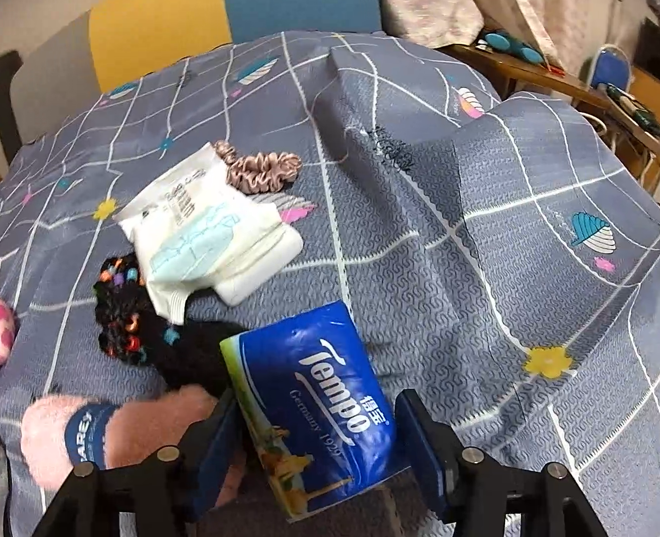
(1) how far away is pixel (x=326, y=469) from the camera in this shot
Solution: Measured from the camera, pixel (x=326, y=469) is 8.5 cm away.
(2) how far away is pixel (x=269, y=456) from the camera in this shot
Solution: Measured from the camera, pixel (x=269, y=456) is 8.8 cm away.
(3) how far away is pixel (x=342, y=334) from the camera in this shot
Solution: Measured from the camera, pixel (x=342, y=334) is 10.9 cm away.
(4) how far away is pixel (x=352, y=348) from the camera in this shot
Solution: Measured from the camera, pixel (x=352, y=348) is 10.6 cm away.
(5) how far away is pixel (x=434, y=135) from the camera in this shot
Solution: Measured from the camera, pixel (x=434, y=135) is 25.4 cm away.
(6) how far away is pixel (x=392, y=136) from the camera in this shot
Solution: Measured from the camera, pixel (x=392, y=136) is 24.9 cm away.
